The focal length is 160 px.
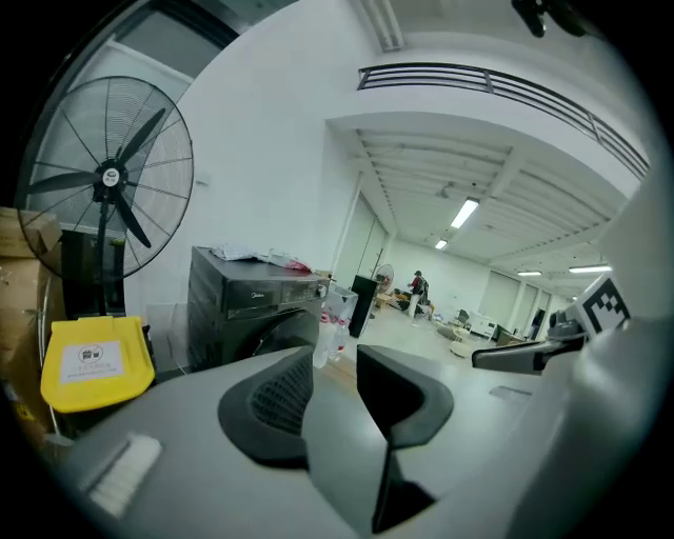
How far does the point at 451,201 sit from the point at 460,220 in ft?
1.28

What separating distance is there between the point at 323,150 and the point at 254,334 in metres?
1.80

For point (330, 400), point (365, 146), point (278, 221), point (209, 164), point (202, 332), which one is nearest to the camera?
point (202, 332)

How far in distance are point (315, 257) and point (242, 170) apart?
1271mm

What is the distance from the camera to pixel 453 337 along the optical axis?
3.39 m

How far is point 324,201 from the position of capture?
1800 millimetres

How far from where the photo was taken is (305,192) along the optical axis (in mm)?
1489

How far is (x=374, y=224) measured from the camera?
4.03 meters

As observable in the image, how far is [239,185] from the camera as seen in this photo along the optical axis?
91.9cm

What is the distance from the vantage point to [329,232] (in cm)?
208.4

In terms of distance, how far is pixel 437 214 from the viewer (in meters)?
3.14

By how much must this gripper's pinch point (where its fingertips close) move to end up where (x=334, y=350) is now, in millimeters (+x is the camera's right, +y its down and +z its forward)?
(-34, 825, 1491)

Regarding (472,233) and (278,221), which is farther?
(472,233)

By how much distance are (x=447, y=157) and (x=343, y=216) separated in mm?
1621

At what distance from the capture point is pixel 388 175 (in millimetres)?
2494

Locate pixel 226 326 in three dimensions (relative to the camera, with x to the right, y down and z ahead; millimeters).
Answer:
(-339, 180, 418)

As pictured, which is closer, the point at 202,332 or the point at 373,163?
the point at 202,332

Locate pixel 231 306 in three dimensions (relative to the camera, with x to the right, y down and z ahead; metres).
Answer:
(-0.315, 0.114, 0.418)

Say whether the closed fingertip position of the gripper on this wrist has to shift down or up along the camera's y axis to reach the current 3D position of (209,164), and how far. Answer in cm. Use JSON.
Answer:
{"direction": "up", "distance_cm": 67.7}

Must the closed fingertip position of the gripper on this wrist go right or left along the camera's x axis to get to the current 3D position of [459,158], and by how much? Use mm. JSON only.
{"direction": "right", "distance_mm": 1484}

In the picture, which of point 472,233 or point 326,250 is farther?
point 472,233

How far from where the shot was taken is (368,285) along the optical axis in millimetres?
2502

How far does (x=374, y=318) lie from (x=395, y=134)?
3.62 meters

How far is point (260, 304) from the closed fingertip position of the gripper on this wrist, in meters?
0.48

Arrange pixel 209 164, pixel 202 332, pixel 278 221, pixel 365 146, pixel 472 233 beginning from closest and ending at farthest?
pixel 202 332 → pixel 209 164 → pixel 278 221 → pixel 365 146 → pixel 472 233

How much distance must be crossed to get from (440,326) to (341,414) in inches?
174.29

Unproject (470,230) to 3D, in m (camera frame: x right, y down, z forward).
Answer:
(3.165, -0.919, 3.074)
